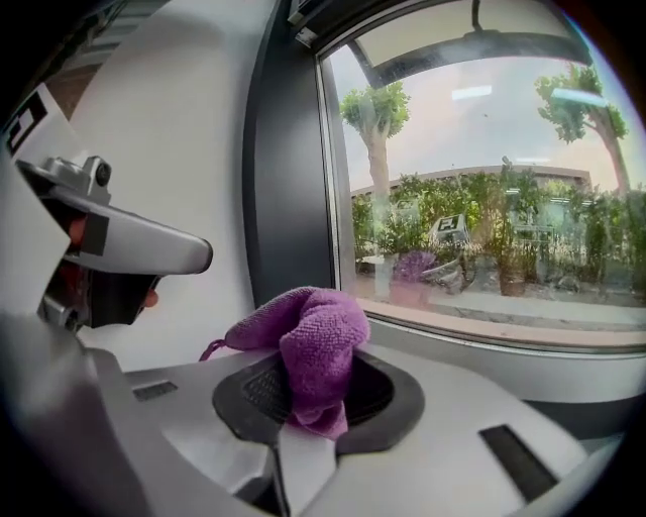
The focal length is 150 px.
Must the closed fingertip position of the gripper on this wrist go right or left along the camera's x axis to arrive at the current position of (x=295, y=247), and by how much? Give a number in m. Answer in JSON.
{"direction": "left", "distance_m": 0.028}

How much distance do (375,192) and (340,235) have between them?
0.285 ft

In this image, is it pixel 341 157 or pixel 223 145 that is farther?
pixel 341 157

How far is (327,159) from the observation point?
0.728 feet

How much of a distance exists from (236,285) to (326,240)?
142 millimetres

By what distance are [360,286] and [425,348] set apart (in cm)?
13.1

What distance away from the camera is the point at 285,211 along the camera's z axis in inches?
6.99

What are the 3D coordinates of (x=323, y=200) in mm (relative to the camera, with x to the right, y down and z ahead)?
(1, -95, 223)

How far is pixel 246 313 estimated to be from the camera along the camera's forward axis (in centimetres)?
19.0

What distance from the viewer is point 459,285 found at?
0.473ft

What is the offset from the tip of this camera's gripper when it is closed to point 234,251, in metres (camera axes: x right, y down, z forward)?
(-0.104, -0.067, 0.070)

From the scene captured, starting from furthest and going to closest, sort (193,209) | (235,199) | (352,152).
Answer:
(352,152) → (235,199) → (193,209)

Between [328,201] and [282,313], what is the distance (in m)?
0.19

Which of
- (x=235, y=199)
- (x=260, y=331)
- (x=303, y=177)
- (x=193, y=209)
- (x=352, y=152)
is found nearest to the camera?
(x=260, y=331)

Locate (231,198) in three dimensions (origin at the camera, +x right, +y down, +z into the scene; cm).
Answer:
(-11.5, -8.2, 16.9)

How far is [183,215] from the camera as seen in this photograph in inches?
5.18

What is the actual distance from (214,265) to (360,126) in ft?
0.99

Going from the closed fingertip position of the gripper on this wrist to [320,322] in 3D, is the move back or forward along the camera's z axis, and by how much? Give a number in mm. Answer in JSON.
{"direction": "back", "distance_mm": 31}

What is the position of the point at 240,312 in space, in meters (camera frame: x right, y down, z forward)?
(-0.109, 0.066, 0.184)

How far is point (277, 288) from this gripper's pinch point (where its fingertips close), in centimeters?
8.6

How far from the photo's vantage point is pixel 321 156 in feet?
0.70

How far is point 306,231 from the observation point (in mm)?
204

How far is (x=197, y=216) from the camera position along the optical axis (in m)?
0.14

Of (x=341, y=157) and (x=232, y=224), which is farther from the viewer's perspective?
(x=341, y=157)

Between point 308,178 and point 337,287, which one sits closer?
point 308,178

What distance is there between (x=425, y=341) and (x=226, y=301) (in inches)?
9.48

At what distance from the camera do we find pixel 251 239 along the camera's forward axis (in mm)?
163
